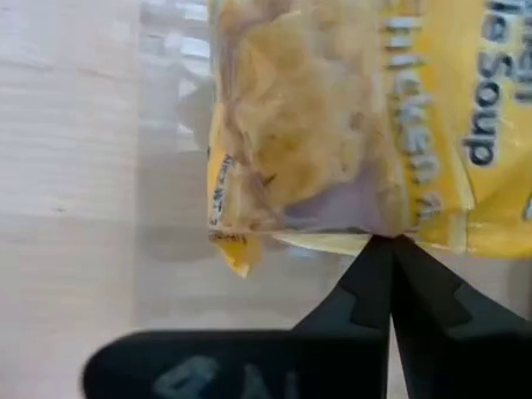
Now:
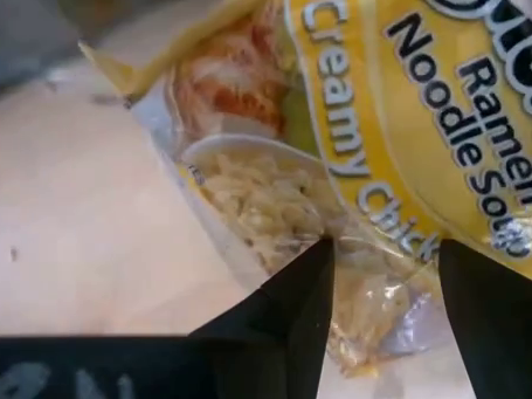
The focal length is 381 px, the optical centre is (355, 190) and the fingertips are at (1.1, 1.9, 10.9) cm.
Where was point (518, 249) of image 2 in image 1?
[482, 155]
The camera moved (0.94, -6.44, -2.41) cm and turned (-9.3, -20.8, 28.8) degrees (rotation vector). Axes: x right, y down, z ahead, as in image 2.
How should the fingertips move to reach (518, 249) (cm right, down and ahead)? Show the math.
Same point in image 1: (482, 155)
Lens distortion: small
With the camera's turn undone = (482, 155) rotated by (9.3, 20.8, -28.8) degrees = (608, -34)
Shift in y = -34 − 249 = -283 px
Pixels from centre = -34 − 190 = -224 px
Depth = (focal length × move down − pixels from centre × move ahead) / shift = (381 × (-6.44) − (-224) × (-2.41)) / (-283) = (-2453.64 − 539.84) / (-283) = -2993.48 / (-283) = 10.6 cm
Right of the camera = (x − centre x) × depth / focal length = (518 − 355) × 10.6 / 381 = 4.5 cm
Down from the camera = (y − centre y) × depth / focal length = (249 − 190) × 10.6 / 381 = 1.6 cm
From the fingertips = (right, down, depth) − fingertips = (4.5, 1.6, 10.6) − (1.1, 1.9, 10.9) = (3.4, -0.3, -0.3) cm
Between the fingers? maybe
